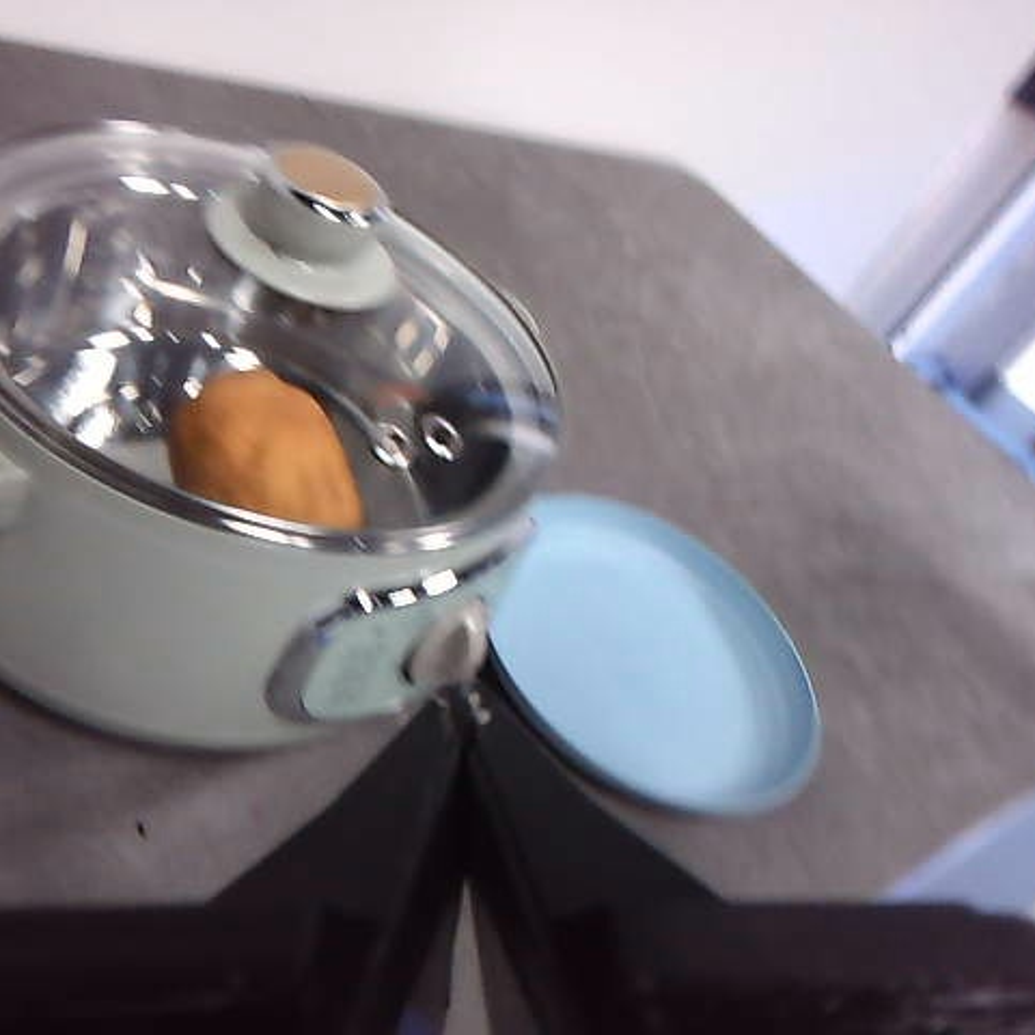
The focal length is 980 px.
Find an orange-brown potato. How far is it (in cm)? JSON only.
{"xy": [253, 443], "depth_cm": 36.1}
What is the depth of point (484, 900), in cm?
10.5
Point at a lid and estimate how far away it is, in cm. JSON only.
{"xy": [113, 264], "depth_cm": 41.0}
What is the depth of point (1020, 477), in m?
0.937
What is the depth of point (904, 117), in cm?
136.4
